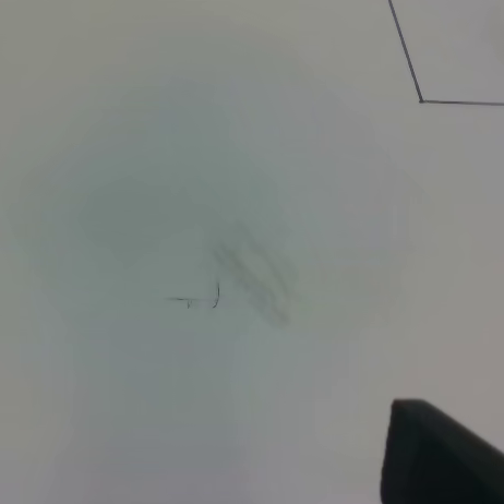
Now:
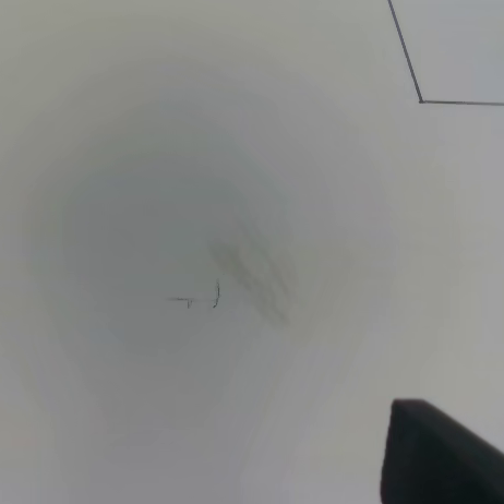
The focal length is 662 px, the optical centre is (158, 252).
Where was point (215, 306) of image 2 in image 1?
[214, 305]
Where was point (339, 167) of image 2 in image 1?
[339, 167]
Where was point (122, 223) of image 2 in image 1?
[122, 222]
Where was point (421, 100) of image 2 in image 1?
[421, 100]
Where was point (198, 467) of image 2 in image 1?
[196, 467]
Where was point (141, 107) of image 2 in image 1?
[140, 106]
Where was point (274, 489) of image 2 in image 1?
[272, 488]
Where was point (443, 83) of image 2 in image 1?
[443, 82]
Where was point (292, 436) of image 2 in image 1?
[291, 436]
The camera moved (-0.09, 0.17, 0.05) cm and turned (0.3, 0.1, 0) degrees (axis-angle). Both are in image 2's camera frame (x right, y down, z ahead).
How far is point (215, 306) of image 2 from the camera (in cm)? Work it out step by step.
Same point in image 1: (214, 305)
Lens distortion: small
Without the rotation = (214, 305) rotated by (-0.3, -0.1, 0) degrees = (213, 308)
Shift in x = 213 − 215 = -2 px, too small to triangulate
Depth ≈ 38.9 cm
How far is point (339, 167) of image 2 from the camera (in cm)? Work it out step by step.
Same point in image 1: (339, 167)
Lens distortion: small
Without the rotation = (339, 167) rotated by (-0.3, -0.1, 0) degrees = (338, 171)
Shift in y = 171 − 167 = 4 px, too small to triangulate
Depth ≈ 44.8 cm
